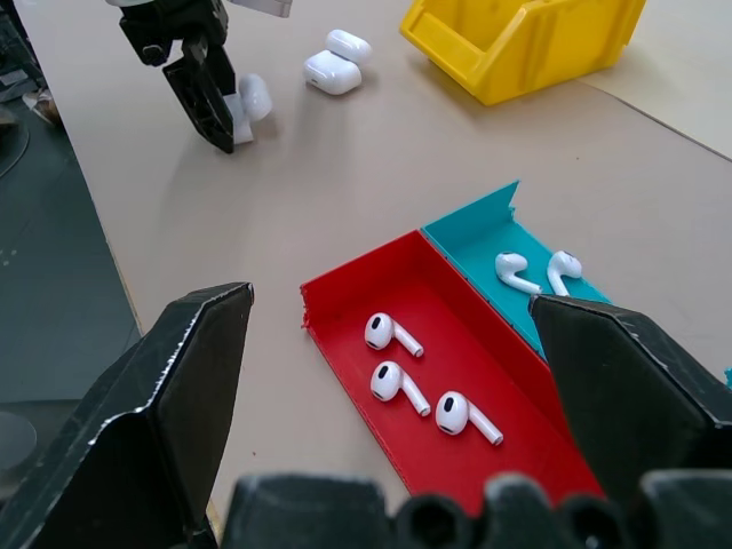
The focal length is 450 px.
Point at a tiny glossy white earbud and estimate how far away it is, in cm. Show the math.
Pixel: (509, 262)
Edge pixels: (504, 253), (524, 291)
Size in the image = sqrt((524 - 504)**2 + (291 - 253)**2) = 43 px
Real size ~ 2.3 cm
Depth = focal length * real size / size in the image = 450 * 2.3 / 43 = 24.1 cm
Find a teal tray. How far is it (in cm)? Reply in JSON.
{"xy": [471, 235], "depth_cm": 26.9}
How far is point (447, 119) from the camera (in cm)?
35.2
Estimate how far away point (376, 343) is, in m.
0.223
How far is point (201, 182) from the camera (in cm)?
32.0
